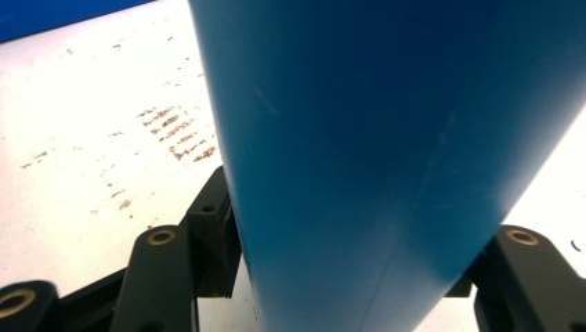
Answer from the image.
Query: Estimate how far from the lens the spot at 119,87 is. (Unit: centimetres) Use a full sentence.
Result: In this image, the depth of the spot at 119,87 is roughly 24.0 cm.
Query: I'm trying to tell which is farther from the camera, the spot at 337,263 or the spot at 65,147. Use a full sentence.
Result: Of the spot at 337,263 and the spot at 65,147, the camera is farther from the spot at 65,147.
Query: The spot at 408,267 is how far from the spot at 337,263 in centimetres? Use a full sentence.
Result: Going straight from the spot at 337,263 to the spot at 408,267 covers 1.4 cm.
